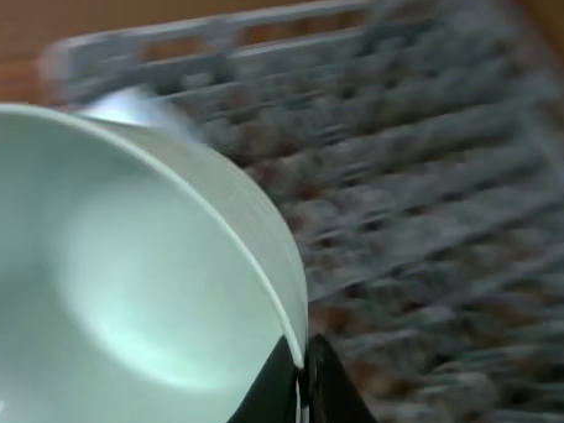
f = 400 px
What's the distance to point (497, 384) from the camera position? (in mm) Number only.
363
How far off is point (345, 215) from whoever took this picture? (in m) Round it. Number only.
0.41
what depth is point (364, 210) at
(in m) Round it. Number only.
0.41
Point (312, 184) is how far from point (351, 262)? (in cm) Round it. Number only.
9
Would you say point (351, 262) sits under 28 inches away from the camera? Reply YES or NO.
YES
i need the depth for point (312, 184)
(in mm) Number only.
421
